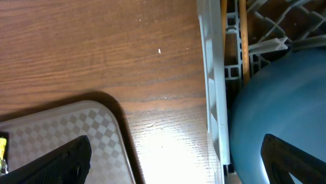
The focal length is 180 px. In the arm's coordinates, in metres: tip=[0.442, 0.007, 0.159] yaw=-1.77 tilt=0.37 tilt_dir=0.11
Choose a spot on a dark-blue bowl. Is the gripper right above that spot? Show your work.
Dark-blue bowl: at (293, 97)
Where the gripper would land: (186, 100)
Gap right in the image ≈ 0.096 m
Gap up in the image ≈ 0.021 m
Image right, in the arm's axes = (cos(yaw), sin(yaw)) = (cos(-1.77), sin(-1.77)) = (-0.198, -0.980)
Image up, in the arm's axes = (-sin(yaw), cos(yaw)) = (0.980, -0.198)
Move = gap right · image right + gap up · image up = 0.096 · (-0.198, -0.980) + 0.021 · (0.980, -0.198) = (0.002, -0.098) m
Target = tip + move = (0.442, 0.007) + (0.002, -0.098) = (0.444, -0.091) m
Length of the move = √(0.002² + (-0.098)²) = 0.098 m
Lined up (within 0.02 m)? 0.098 ≥ 0.02, so no
